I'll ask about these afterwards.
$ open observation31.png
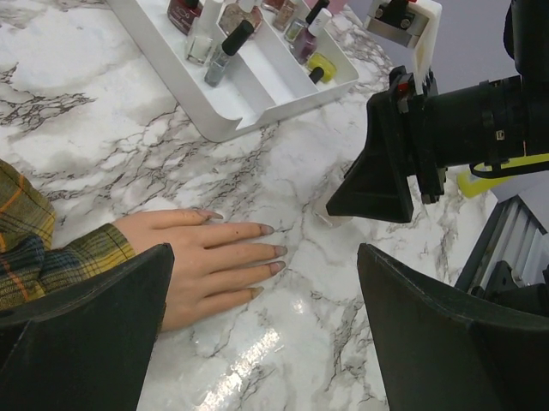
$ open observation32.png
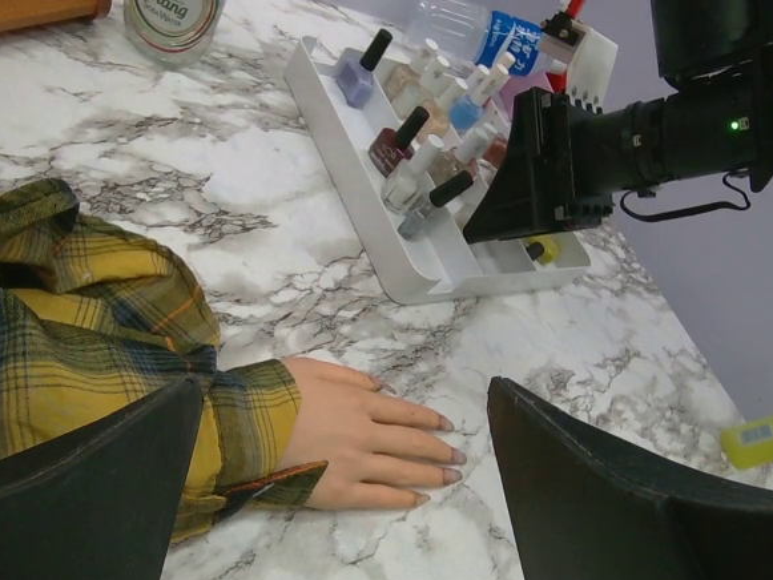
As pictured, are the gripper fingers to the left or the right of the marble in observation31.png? Right
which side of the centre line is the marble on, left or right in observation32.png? Left
